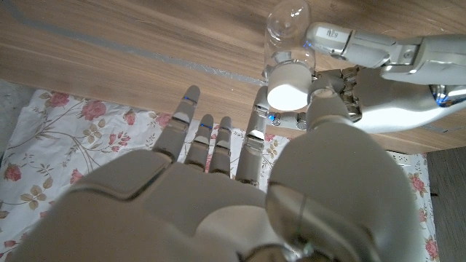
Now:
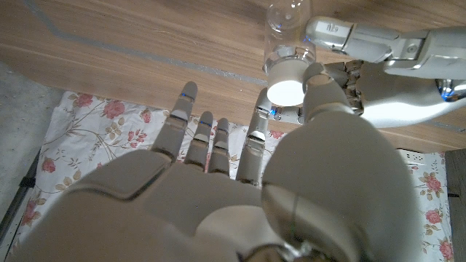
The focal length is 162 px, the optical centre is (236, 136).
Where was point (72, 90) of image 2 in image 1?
[44, 88]
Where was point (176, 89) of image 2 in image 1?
[163, 88]
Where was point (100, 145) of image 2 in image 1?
[76, 149]
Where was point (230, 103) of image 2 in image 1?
[221, 104]
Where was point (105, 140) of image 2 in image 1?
[83, 143]
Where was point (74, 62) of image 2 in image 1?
[45, 56]
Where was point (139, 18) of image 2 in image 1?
[119, 5]
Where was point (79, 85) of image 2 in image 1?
[53, 82]
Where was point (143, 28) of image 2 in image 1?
[124, 16]
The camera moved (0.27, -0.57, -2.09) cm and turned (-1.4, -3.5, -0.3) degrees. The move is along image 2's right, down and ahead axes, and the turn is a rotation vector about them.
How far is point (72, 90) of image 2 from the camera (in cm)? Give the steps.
In image 1: (44, 88)
Lens distortion: small
With the camera's turn undone = (44, 88) rotated by (1.4, 3.5, 0.3) degrees = (65, 86)
Parallax in x = 65 - 72 = -7 px, too small to triangulate
Depth ≈ 49.2 cm
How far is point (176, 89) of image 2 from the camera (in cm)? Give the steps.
In image 1: (163, 88)
Lens distortion: small
With the camera's turn undone = (163, 88) rotated by (1.4, 3.5, 0.3) degrees = (174, 85)
Parallax in y = 85 - 89 = -4 px, too small to triangulate
Depth ≈ 43.0 cm
